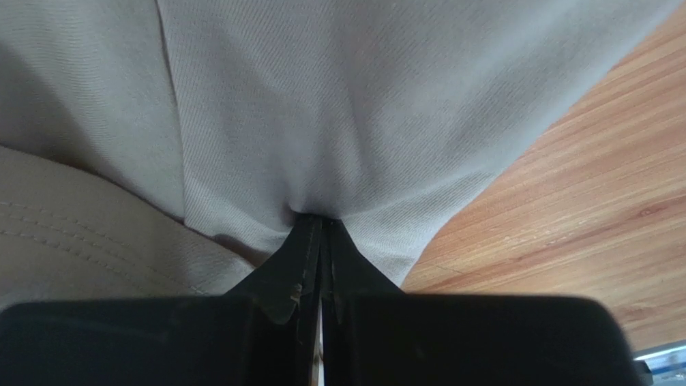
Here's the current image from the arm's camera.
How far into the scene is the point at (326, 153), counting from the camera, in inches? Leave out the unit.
4.9
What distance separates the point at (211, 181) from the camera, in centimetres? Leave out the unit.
12.8
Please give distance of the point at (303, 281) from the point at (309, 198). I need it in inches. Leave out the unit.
2.0
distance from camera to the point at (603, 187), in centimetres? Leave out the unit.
17.3
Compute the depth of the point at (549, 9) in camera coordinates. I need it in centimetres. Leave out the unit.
10.1
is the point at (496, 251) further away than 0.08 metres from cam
yep
